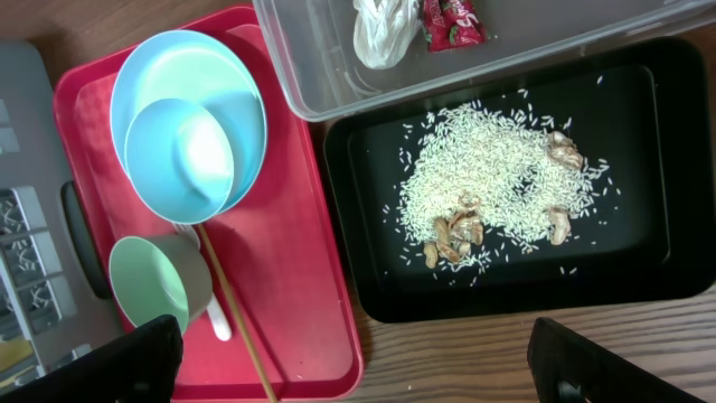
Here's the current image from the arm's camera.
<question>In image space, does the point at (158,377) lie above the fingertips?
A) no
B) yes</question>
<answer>A</answer>
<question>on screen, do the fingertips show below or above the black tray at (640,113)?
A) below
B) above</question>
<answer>A</answer>
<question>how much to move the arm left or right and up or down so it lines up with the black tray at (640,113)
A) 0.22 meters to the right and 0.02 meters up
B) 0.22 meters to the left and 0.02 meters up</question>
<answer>A</answer>
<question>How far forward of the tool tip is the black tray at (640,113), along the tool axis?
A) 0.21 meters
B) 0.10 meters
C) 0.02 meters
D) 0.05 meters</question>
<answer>A</answer>
